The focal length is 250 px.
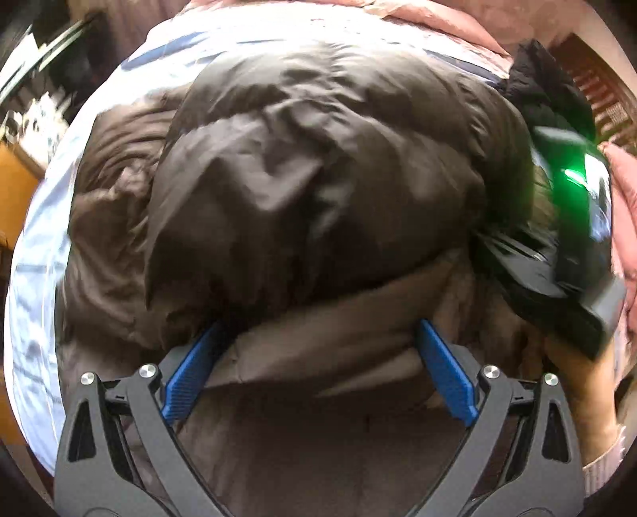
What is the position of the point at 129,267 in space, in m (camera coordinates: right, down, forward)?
(-0.142, 0.010, 0.143)

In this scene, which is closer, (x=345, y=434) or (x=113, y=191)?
(x=113, y=191)

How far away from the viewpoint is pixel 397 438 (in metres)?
0.172

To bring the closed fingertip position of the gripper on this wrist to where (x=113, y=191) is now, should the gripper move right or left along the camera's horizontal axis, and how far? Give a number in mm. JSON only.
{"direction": "left", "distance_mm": 163}

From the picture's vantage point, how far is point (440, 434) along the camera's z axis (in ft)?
0.568

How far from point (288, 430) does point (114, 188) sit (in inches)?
9.46

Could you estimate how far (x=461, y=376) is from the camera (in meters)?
0.069

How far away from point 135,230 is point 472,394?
8.34 inches

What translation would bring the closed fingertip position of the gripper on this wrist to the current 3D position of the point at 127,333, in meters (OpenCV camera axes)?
(-0.151, 0.028, 0.011)

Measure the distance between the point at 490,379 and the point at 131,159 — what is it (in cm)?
25.9

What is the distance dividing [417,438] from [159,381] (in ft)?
0.750

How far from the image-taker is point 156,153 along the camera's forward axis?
0.489ft

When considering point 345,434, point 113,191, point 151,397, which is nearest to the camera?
point 151,397

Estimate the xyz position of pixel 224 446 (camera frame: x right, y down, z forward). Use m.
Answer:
(-0.079, 0.160, 0.145)

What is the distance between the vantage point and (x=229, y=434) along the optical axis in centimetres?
14.9

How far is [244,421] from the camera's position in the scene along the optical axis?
6.13 inches

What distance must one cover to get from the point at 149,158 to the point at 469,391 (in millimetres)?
237

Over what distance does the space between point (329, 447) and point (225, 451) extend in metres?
0.089

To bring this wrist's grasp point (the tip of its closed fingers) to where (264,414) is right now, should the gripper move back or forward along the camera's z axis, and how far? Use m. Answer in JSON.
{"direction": "forward", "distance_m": 0.031}

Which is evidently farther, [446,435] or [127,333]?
[446,435]

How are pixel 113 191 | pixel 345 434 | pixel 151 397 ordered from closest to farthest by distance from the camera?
pixel 151 397 → pixel 113 191 → pixel 345 434

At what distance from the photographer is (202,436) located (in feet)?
0.472

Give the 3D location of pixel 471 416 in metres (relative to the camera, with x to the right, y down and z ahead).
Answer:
(0.048, 0.051, 0.053)

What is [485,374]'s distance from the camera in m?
0.062

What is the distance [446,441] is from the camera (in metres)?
0.170

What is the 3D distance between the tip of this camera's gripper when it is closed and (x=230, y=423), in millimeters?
126
